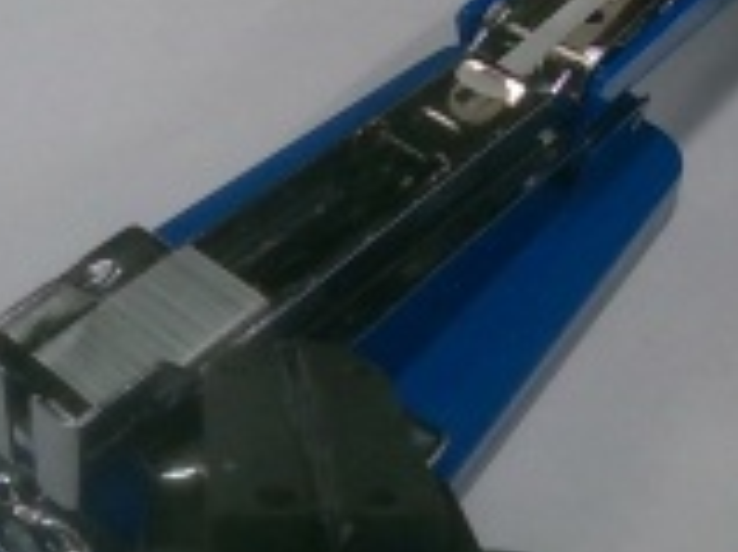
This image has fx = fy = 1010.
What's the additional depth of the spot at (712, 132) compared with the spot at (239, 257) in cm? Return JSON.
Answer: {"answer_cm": 10.5}
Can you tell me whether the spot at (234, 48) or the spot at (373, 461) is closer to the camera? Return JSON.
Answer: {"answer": "spot at (373, 461)"}
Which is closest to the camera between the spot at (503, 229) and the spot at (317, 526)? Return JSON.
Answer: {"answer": "spot at (317, 526)"}
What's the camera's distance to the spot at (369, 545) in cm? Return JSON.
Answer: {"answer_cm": 7.5}
